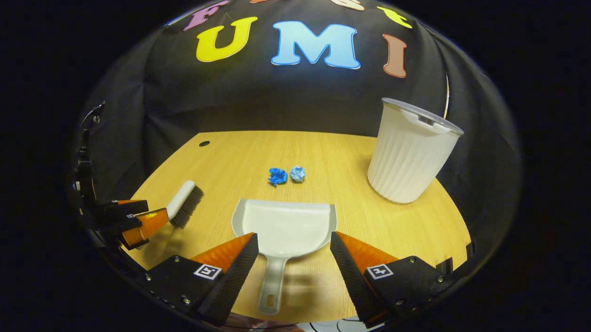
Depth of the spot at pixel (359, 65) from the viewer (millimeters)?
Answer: 460 millimeters
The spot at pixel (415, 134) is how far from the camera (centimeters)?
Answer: 21.2 centimeters
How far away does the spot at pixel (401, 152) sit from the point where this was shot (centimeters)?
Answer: 26.1 centimeters
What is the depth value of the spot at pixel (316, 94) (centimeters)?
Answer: 58.4 centimeters
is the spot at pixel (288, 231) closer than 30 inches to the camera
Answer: yes
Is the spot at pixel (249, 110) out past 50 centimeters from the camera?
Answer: yes
